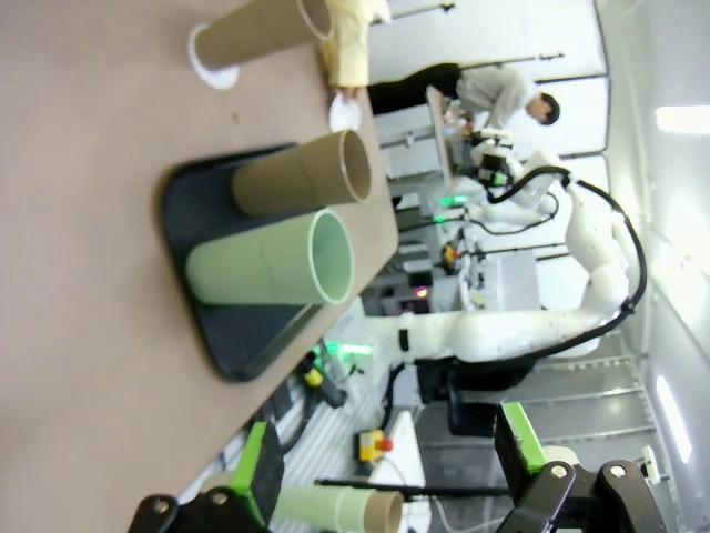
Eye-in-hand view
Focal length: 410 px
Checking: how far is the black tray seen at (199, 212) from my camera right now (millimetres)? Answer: Roughly 426 millimetres
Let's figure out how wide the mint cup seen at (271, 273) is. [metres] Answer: Roughly 0.072 metres
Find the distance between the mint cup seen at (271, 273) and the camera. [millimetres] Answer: Roughly 346 millimetres
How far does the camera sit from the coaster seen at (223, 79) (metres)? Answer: Roughly 0.471 metres
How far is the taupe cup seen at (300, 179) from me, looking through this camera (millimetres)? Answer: Roughly 431 millimetres
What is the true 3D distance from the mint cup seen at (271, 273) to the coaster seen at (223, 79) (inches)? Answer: Roughly 11.9 inches
